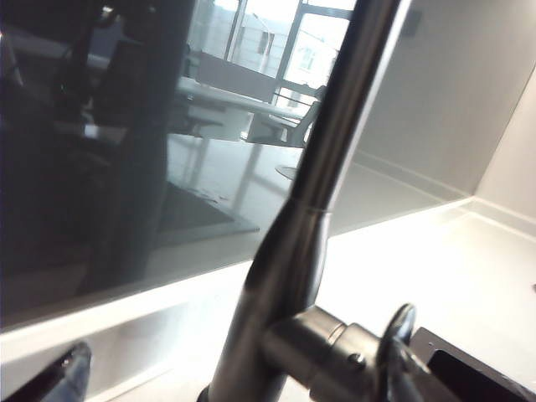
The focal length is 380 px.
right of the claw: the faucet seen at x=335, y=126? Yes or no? yes
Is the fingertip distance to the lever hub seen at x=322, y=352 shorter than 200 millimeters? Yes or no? yes
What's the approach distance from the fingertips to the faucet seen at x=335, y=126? 109 millimeters
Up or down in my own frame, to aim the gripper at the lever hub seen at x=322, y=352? down
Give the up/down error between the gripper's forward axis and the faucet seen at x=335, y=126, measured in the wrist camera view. 24 millimeters up
